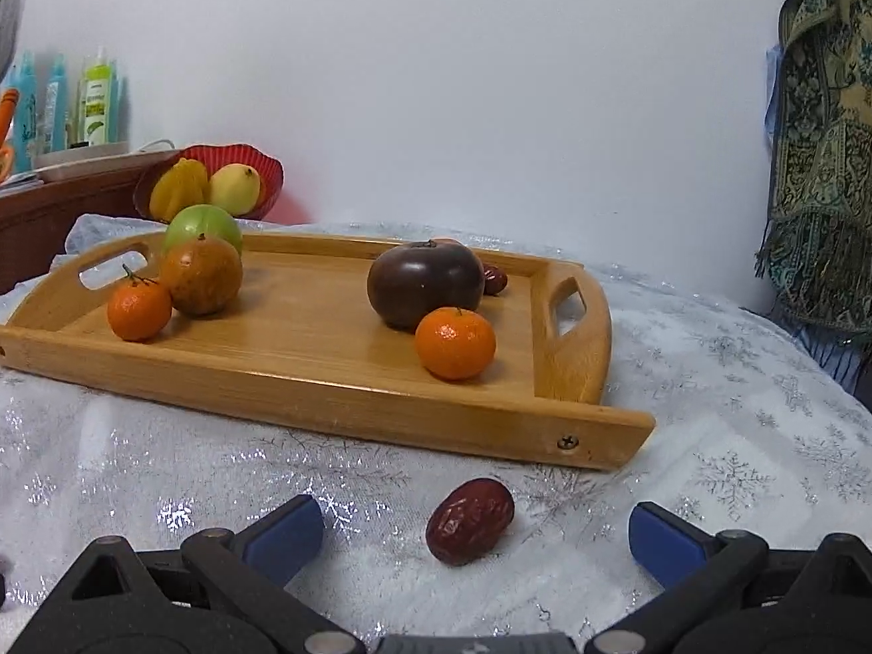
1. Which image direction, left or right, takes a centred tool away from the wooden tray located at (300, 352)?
right
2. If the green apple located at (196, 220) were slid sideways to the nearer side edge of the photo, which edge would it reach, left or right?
left
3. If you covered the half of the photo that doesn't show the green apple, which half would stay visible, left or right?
left
